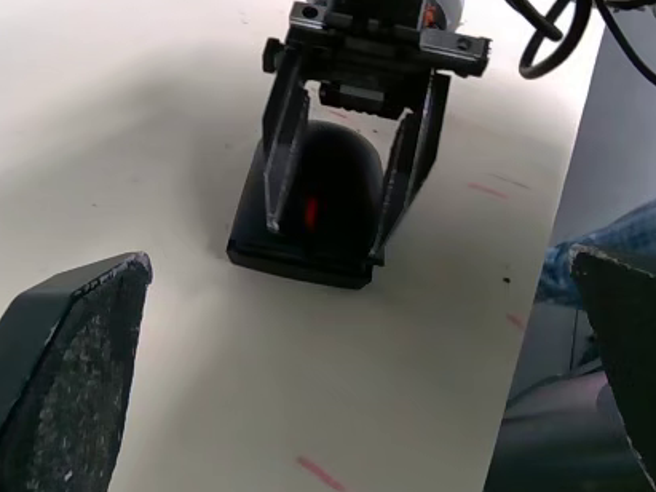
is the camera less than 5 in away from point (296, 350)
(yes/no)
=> no
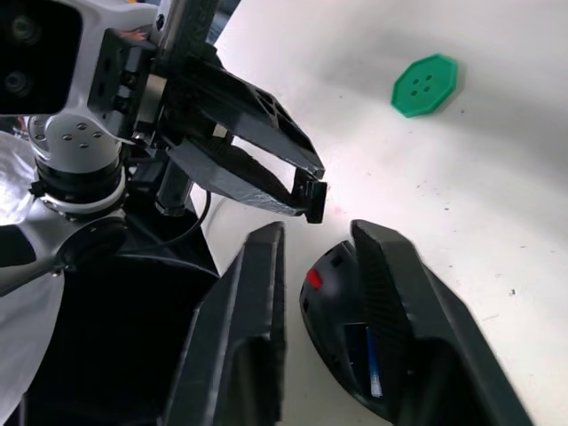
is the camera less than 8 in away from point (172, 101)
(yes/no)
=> yes
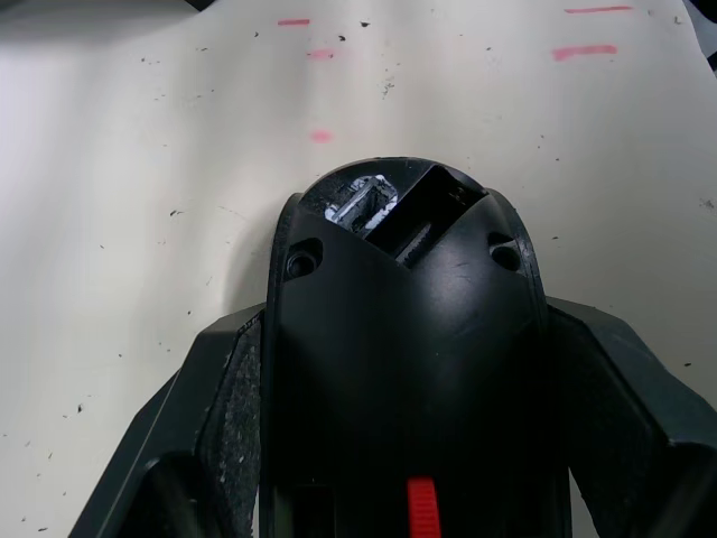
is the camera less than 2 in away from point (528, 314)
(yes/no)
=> no
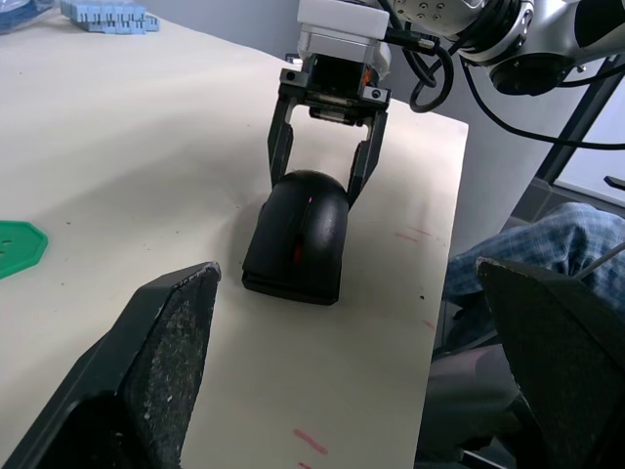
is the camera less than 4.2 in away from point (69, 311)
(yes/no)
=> no
